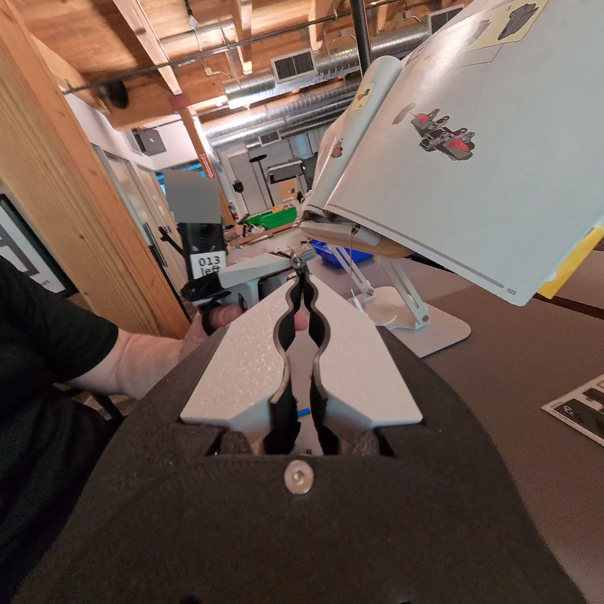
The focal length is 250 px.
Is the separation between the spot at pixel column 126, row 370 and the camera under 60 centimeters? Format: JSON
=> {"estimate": true}
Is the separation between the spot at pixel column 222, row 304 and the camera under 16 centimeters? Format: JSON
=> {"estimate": false}
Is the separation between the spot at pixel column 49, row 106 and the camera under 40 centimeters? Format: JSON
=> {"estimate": false}
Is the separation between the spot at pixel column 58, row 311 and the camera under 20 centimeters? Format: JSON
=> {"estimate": false}
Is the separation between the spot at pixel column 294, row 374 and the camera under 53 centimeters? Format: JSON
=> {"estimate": true}
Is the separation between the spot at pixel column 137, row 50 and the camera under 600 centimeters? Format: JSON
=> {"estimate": true}
